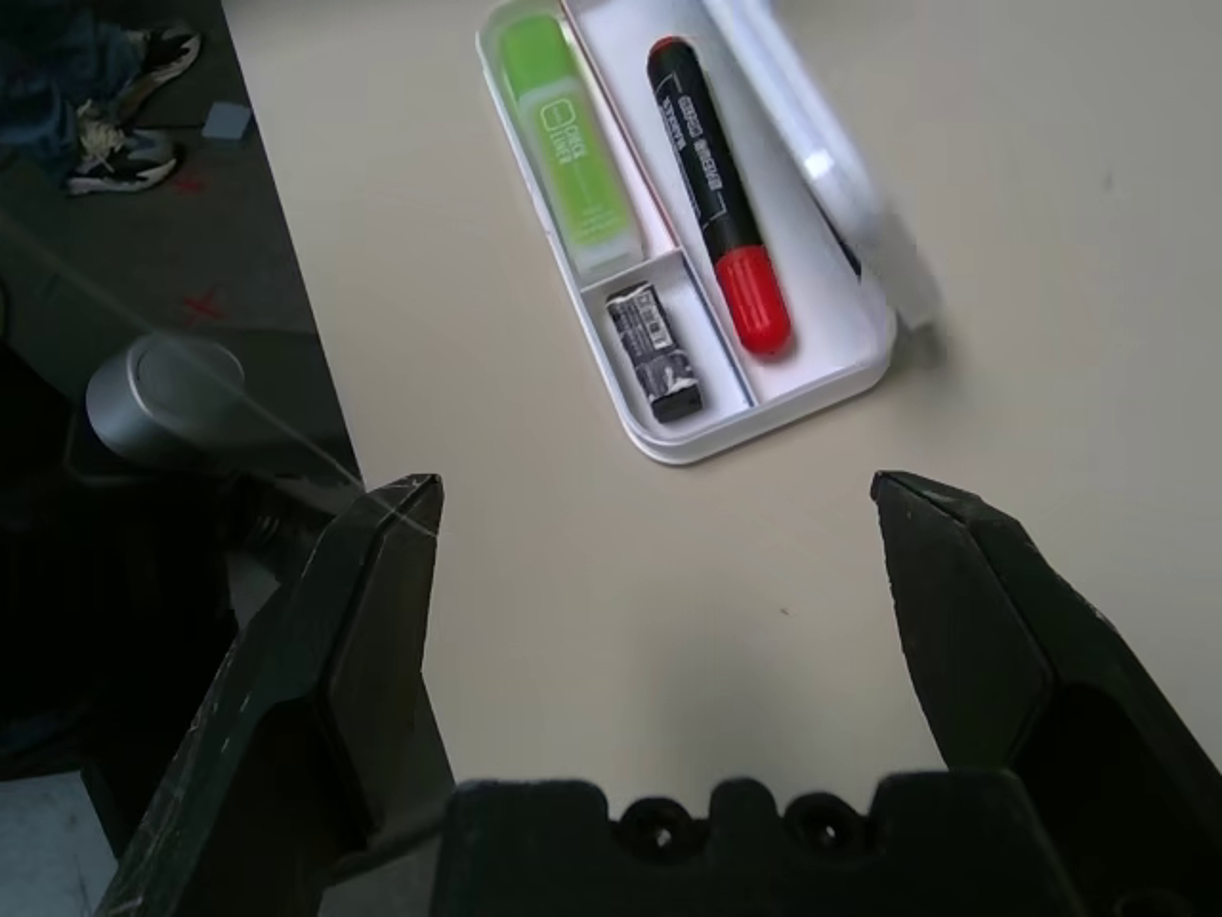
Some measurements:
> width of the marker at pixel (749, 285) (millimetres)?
17
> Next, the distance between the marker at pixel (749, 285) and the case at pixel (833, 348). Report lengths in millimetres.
31
